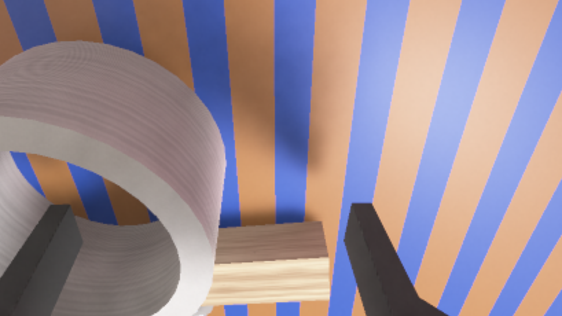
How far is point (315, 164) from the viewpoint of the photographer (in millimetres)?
148

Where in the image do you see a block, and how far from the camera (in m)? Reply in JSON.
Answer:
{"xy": [270, 264], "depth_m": 0.153}

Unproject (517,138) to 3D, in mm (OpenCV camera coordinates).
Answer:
(85, -8, 146)

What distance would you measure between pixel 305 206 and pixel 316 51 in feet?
0.224

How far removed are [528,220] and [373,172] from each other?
0.241 ft

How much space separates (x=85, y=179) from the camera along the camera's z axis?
14.8cm

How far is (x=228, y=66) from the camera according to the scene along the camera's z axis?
0.400 ft

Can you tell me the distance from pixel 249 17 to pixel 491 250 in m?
0.151

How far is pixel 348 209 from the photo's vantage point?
0.164 metres

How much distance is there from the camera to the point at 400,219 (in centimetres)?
16.8

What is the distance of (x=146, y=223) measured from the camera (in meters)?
0.164

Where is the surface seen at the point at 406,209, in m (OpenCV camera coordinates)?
(0.052, 0.021, 0.165)

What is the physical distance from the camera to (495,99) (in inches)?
5.33

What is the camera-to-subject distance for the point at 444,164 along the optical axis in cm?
15.1
